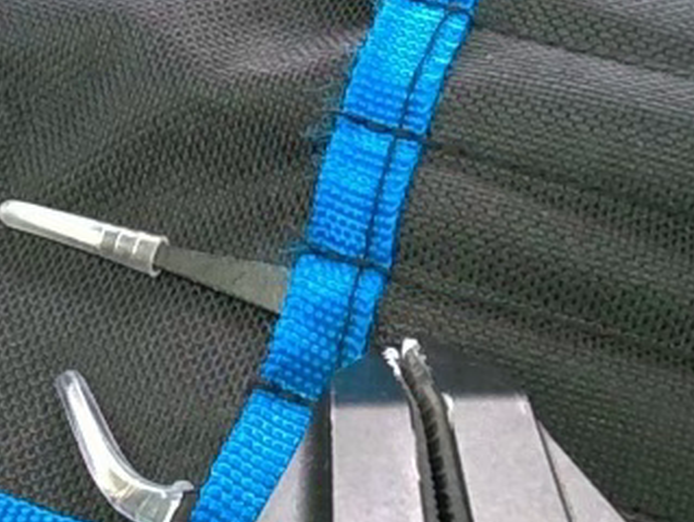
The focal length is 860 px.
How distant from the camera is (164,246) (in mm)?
113

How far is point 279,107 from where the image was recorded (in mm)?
116

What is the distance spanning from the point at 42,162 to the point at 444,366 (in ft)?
0.23

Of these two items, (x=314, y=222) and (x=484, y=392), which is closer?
(x=484, y=392)

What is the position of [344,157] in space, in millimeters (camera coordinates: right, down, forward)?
(0, -13, 112)

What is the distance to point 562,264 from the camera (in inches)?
4.19

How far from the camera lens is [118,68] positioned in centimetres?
12.1

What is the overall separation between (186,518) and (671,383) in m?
0.06

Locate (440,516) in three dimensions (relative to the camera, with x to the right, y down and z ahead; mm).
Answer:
(7, 20, 66)

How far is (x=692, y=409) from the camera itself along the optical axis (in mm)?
102

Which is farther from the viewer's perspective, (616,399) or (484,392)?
(616,399)

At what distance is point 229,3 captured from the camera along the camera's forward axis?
12.8cm

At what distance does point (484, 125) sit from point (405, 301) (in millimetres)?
25

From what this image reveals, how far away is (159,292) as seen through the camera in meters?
0.11

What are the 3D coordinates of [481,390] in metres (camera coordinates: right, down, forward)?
(0.012, 0.012, 0.077)

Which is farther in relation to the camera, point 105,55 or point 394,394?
point 105,55

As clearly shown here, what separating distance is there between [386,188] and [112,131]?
0.04 m

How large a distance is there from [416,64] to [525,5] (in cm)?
2.1

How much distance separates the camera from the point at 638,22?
12.3 cm

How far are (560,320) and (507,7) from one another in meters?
0.05

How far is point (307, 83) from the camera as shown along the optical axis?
0.12 meters
